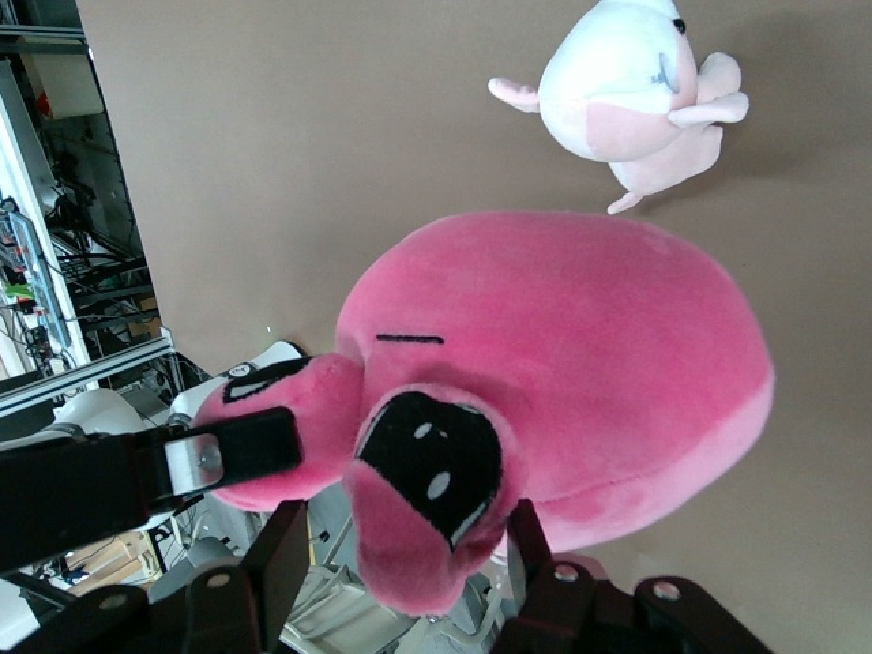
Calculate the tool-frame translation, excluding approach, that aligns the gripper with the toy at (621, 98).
128 mm right, then 185 mm up.
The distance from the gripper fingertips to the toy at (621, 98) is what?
293 mm.
